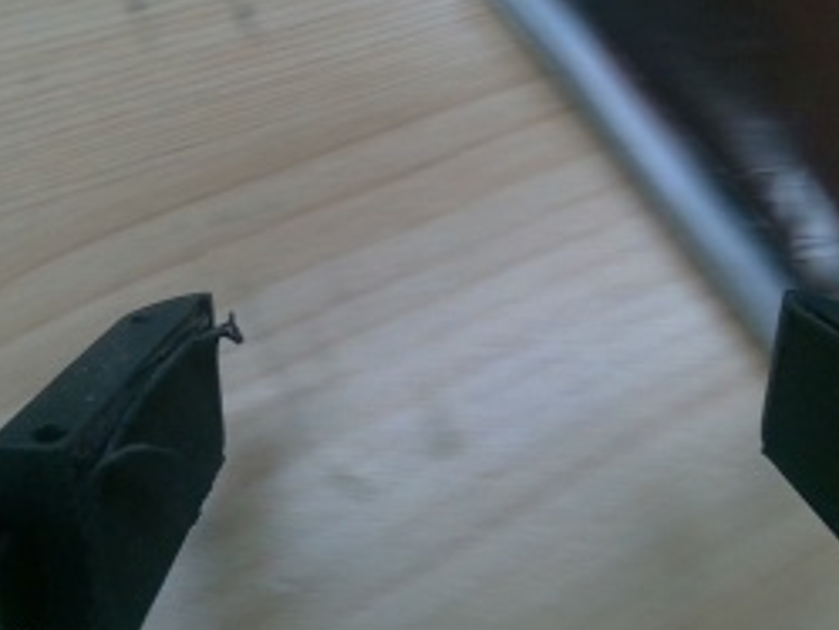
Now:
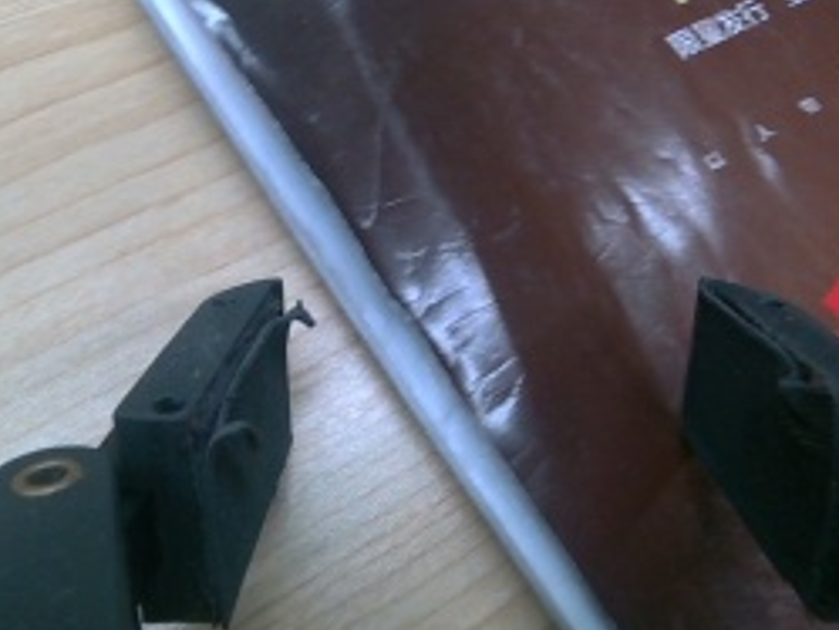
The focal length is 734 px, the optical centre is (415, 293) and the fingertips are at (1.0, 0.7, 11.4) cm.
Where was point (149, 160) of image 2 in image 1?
[568, 195]
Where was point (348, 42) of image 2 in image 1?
[735, 100]
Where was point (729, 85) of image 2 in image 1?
out of view
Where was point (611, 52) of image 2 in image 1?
out of view
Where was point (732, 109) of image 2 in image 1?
out of view
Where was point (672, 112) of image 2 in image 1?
out of view
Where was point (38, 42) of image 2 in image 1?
[462, 89]
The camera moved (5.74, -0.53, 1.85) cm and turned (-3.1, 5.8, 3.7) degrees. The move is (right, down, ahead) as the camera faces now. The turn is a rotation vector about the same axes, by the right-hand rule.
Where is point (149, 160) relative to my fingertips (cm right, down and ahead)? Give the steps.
Match in image 1: (568, 195)
Lens distortion: small
Corrected for the turn = (568, 195) rotated by (3.1, -5.8, -3.7) degrees = (485, 149)
Disparity in x = 485 - 149 = 336 px
Pixels from centre = 485 - 415 = 70 px
Depth = (focal length · move right - pixels from centre · move ahead) / disparity = (734 · 5.74 - 70 · 1.85) / 336 = (4213.16 - 129.5) / 336 = 4083.66 / 336 = 12.2 cm
Right of the camera = (x - centre x) · depth / focal length = (149 - 415) · 12.2 / 734 = -4.4 cm
Down from the camera = (y - centre y) · depth / focal length = (160 - 293) · 12.2 / 734 = -2.2 cm
Offset = (right, down, depth) - fingertips = (-4.4, -2.2, 12.2) - (1.0, 0.7, 11.4) = (-5.4, -2.9, 0.8) cm
Would the fingertips close on that exact spot? no
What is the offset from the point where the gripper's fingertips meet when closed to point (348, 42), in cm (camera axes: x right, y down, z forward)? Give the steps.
Match in image 1: (735, 100)
Lens distortion: small
Corrected for the turn = (735, 100) rotated by (3.1, -5.8, -3.7) degrees = (641, 47)
Disparity in x = 641 - 348 = 293 px
Pixels from centre = 641 - 415 = 226 px
Depth = (focal length · move right - pixels from centre · move ahead) / disparity = (734 · 5.74 - 226 · 1.85) / 293 = (4213.16 - 418.1) / 293 = 3795.06 / 293 = 13.0 cm
Right of the camera = (x - centre x) · depth / focal length = (348 - 415) · 13.0 / 734 = -1.2 cm
Down from the camera = (y - centre y) · depth / focal length = (42 - 293) · 13.0 / 734 = -4.4 cm
Offset = (right, down, depth) - fingertips = (-1.2, -4.4, 13.0) - (1.0, 0.7, 11.4) = (-2.2, -5.1, 1.6) cm
Would the fingertips close on that exact spot? no
